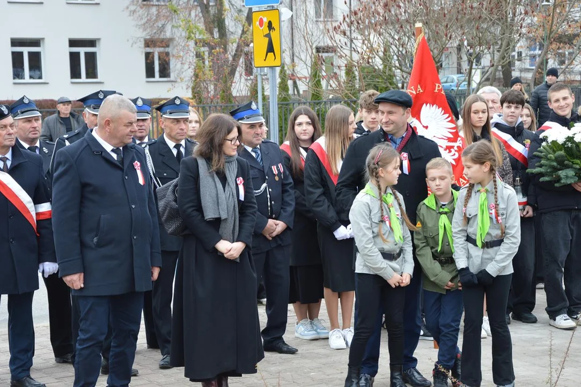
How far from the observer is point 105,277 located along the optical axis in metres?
8.93

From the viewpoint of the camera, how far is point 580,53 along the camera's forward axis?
102 ft

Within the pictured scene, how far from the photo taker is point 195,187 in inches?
361

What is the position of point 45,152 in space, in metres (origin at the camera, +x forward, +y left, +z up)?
(13.16, 2.47, 0.41)

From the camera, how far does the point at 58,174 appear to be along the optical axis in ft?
29.2

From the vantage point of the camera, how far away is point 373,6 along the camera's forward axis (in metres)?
25.7

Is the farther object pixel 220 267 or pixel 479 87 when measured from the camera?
pixel 479 87

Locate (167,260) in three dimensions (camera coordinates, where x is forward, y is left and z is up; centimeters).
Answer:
(1157, 109, -60)

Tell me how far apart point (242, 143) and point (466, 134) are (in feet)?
6.98

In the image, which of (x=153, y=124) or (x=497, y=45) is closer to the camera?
(x=153, y=124)

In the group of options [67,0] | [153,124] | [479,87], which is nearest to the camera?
[153,124]

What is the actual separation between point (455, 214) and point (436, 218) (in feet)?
1.06

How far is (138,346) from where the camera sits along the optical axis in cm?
1251

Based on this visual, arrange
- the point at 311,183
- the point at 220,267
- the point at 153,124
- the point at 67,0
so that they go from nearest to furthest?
the point at 220,267 → the point at 311,183 → the point at 153,124 → the point at 67,0

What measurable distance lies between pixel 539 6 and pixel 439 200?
63.4 ft

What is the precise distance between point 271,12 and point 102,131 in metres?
5.31

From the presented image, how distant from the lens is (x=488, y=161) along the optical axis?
952 cm

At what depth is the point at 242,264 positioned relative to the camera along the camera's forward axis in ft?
30.7

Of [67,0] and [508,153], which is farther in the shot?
[67,0]

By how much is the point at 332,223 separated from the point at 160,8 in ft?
149

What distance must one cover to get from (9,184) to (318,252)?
3.57 m

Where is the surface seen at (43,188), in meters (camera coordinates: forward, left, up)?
(10.67, 2.02, 0.04)

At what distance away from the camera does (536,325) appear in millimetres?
13279
